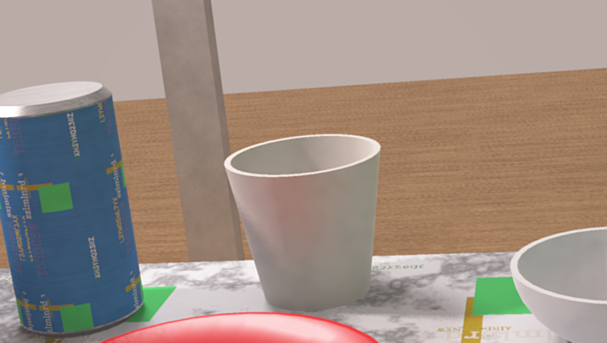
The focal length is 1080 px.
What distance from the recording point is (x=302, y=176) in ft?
1.700

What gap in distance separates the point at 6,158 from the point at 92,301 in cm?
8.4

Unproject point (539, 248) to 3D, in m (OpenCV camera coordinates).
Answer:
(0.112, 0.037, 0.511)

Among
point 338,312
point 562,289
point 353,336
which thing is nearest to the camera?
point 353,336

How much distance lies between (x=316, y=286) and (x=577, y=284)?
0.128m

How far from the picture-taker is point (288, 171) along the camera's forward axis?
0.594 metres

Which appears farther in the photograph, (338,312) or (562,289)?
(338,312)

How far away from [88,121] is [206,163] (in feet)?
5.188

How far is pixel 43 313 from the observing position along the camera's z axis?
0.545 m

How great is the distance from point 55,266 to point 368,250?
0.159 metres

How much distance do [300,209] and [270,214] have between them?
1.6 centimetres

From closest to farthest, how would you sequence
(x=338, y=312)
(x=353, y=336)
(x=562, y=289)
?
(x=353, y=336), (x=562, y=289), (x=338, y=312)

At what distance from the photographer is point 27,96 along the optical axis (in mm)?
543

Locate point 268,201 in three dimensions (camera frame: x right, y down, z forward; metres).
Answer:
(-0.017, 0.015, 0.529)

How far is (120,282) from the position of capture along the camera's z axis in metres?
0.553

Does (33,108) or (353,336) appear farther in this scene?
(33,108)

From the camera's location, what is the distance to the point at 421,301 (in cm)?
54.7

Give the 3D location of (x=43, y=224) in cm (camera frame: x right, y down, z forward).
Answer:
(-12.8, 2.6, 53.0)

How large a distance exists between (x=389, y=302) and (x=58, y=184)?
6.95 inches

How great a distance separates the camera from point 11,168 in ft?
1.726

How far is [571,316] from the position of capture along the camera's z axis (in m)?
0.446

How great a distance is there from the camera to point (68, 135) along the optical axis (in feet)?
1.713

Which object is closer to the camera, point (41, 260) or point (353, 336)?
point (353, 336)
